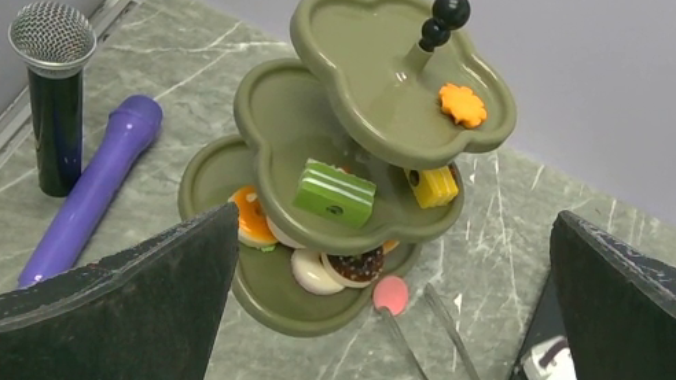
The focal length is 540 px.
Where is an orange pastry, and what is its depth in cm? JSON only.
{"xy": [460, 103], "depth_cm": 44.3}
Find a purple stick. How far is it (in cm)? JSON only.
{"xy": [133, 124], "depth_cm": 54.8}
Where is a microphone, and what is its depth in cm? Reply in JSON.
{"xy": [51, 34], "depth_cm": 36.6}
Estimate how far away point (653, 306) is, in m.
0.084
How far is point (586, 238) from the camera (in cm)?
11.9
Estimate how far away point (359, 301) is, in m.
0.585
